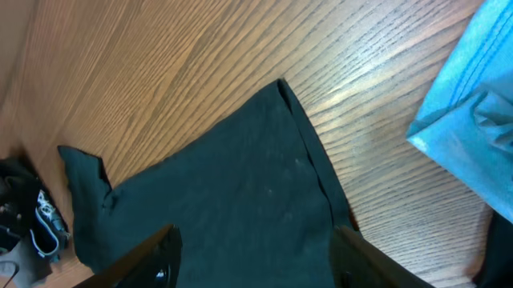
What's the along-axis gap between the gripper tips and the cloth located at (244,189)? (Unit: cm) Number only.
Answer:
16.3
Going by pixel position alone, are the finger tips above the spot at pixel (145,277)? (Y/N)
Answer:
Y
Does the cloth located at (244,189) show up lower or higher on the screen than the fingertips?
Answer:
higher
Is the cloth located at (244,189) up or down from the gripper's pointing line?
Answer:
down
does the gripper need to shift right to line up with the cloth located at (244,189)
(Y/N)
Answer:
N
